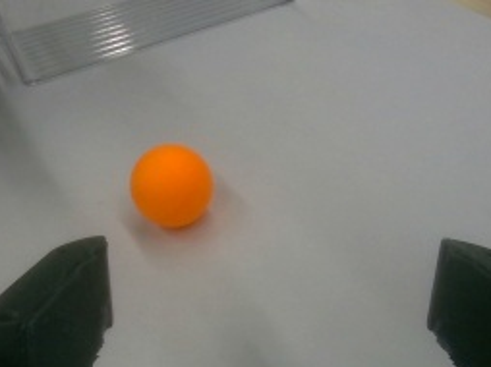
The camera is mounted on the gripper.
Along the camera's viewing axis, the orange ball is 19 centimeters out.
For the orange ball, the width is 4 centimeters.
